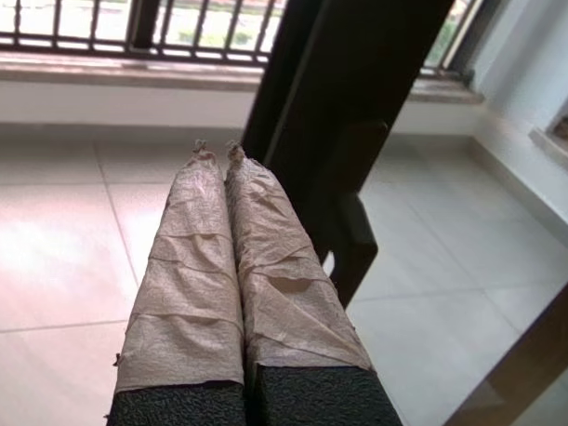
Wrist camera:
Estimate the distance between the camera and pixel (375, 99). No need to be exact. -> Maybe 0.4 metres.
What's the range from the camera to pixel (140, 177)? No need to be exact. -> Roughly 2.0 metres from the viewpoint.
Tell me how far it is between pixel (560, 360) and pixel (140, 177). No need to be exact. -> That's roughly 1.4 metres.
Checking: how far is pixel (473, 196) from my camera right now? No need to be exact. -> Its depth is about 2.7 metres.
How far would I have to move to get from pixel (485, 26) to pixel (532, 73) in a straight line? No need to be exact. -> Just about 0.3 metres.
